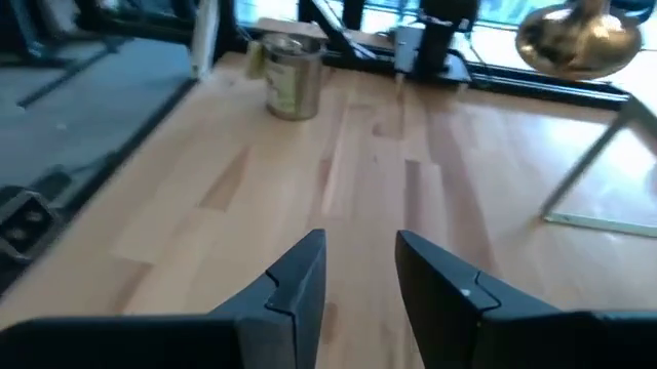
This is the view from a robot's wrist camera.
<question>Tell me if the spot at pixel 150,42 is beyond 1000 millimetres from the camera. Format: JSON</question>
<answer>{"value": false}</answer>
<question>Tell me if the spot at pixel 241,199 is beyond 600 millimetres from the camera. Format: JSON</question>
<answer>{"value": false}</answer>
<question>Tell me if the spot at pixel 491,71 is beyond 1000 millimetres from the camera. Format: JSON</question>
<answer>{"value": false}</answer>
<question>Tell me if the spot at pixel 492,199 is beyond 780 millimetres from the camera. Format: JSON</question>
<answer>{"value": false}</answer>
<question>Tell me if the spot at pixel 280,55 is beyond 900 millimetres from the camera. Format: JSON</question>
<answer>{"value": false}</answer>
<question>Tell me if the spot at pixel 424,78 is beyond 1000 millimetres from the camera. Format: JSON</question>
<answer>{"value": false}</answer>
